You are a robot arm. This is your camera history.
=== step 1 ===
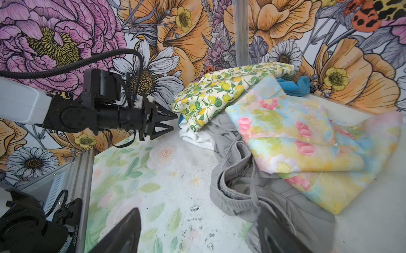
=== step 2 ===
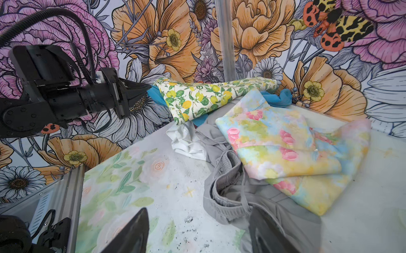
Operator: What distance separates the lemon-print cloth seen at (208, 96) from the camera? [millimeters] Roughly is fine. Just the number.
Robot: 366
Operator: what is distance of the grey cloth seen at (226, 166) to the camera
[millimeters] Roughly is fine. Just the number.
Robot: 307
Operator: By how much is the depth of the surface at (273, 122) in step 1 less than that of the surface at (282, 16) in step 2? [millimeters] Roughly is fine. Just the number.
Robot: 135
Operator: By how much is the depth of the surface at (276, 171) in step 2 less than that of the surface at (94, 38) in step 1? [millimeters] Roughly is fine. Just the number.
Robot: 158
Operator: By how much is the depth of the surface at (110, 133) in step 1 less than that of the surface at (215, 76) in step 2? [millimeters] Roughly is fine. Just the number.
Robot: 119
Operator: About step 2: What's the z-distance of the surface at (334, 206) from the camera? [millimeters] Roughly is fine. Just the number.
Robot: 252
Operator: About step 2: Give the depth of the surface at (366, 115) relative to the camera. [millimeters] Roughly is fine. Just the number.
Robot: 360
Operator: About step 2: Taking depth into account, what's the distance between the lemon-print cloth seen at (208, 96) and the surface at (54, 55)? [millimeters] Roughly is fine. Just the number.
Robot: 310
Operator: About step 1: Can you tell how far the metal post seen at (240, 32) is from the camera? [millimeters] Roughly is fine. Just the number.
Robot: 580
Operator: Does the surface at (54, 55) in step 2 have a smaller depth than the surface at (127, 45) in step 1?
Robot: Yes.
